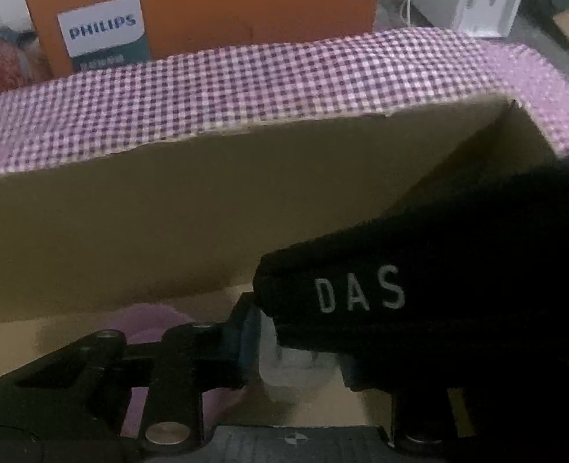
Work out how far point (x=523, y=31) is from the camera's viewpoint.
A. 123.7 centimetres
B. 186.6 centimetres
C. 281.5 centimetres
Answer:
A
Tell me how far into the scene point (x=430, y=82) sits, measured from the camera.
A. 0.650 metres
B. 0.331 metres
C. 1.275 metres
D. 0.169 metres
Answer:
B
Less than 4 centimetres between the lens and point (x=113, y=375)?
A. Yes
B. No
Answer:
B
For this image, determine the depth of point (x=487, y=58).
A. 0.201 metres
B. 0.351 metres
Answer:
B
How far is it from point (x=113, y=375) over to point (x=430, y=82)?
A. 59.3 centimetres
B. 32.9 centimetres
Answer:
B
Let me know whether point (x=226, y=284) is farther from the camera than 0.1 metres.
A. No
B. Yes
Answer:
B
